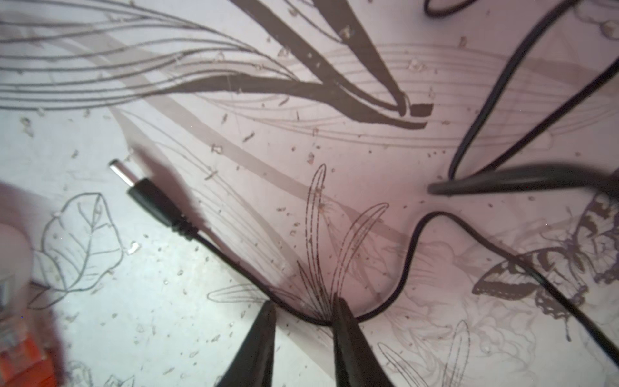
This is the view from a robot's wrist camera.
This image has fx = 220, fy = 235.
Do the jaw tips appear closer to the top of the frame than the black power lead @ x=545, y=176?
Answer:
No.
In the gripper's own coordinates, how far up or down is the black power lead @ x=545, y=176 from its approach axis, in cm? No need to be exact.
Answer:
The up/down move of the end effector in its own frame that lines it up with the black power lead @ x=545, y=176 is 5 centimetres up.
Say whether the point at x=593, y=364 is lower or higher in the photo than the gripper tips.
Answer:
The point at x=593, y=364 is lower in the photo.
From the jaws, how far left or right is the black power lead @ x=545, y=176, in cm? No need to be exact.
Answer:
The arm's lateral step to align the jaws with the black power lead @ x=545, y=176 is 11 centimetres right.
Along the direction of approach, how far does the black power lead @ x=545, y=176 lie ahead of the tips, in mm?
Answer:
The axial distance from the jaws to the black power lead @ x=545, y=176 is 24 millimetres.
